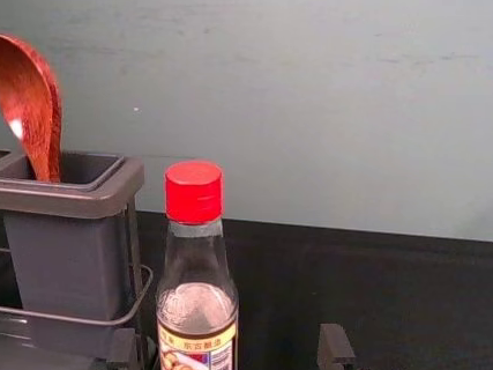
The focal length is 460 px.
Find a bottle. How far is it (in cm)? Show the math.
Position in the image: (200, 328)
Edge pixels: (157, 295), (237, 295)
Size in the image = 237 - 157 = 80 px
True size ≈ 4.4 cm
Distance = focal length × true size / size in the image = 460 × 4.4 / 80 = 25.3 cm
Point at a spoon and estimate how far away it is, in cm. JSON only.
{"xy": [25, 101], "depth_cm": 26.8}
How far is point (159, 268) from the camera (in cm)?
45.1
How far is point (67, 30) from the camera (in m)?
0.79
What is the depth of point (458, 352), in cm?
34.2
